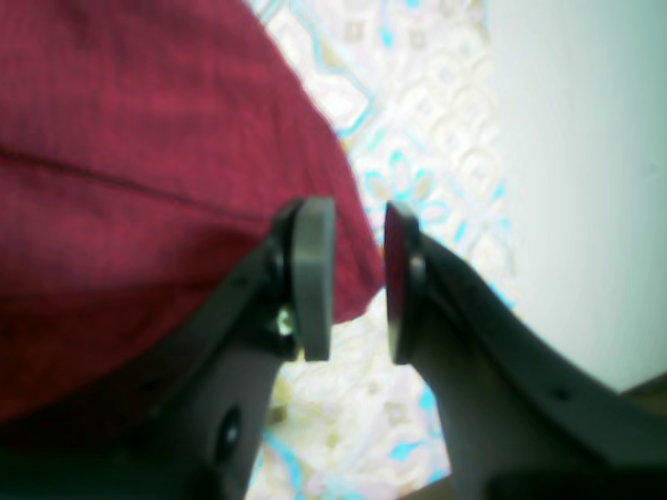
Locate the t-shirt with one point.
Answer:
[81,174]

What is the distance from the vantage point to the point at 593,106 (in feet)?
1.024

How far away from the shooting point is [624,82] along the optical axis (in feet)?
1.104

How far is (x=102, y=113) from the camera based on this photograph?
0.155 metres

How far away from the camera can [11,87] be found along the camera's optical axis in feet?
0.487

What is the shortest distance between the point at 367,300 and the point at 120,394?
15.5 centimetres

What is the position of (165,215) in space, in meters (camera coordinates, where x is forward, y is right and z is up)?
(0.157, -0.067, 0.014)

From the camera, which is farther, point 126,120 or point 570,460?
point 126,120

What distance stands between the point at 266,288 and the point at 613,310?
13.04 inches

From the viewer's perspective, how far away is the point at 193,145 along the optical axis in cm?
16.2

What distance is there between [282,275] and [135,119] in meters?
0.112

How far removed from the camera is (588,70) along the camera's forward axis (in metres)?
0.313

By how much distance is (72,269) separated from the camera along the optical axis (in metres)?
0.144

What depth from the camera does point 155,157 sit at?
15.6 cm

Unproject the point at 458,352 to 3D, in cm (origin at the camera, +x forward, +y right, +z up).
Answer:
(7.1, 2.4, -1.9)

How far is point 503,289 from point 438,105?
5.10 inches

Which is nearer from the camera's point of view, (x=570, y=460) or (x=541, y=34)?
(x=570, y=460)

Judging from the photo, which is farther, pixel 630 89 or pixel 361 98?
pixel 630 89
